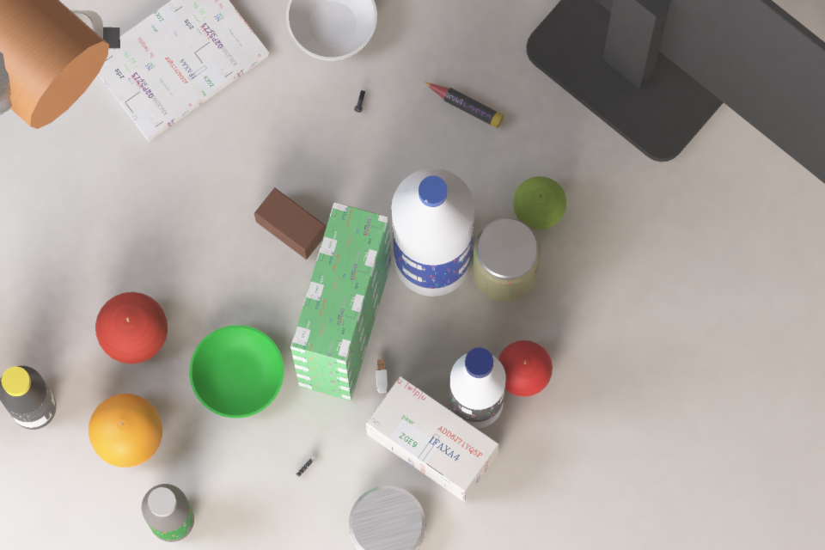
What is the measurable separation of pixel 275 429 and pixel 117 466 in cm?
18.3

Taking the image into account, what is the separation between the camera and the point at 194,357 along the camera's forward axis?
351.1 cm

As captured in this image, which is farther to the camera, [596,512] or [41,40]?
[596,512]

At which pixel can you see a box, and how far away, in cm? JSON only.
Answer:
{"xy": [342, 301], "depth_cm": 332.2}

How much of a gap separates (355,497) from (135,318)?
0.32m

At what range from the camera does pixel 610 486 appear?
3.50m

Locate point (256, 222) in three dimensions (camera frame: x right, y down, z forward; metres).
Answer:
(-0.177, -0.060, 3.568)

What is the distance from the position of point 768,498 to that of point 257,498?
570 mm

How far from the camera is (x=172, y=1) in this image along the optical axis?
11.865ft

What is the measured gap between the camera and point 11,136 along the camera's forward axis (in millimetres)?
3596

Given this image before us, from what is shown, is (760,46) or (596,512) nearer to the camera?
(760,46)

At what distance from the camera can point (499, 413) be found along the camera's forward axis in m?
3.51

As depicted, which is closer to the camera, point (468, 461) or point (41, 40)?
point (41, 40)

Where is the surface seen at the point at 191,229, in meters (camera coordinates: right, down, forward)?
(-0.252, -0.051, 3.570)

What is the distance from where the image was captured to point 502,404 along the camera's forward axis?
347.8 centimetres

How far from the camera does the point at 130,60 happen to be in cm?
360.1

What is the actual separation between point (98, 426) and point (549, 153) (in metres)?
0.60

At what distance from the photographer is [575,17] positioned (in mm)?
3613

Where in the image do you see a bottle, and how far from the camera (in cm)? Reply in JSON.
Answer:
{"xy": [477, 388], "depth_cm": 335.0}
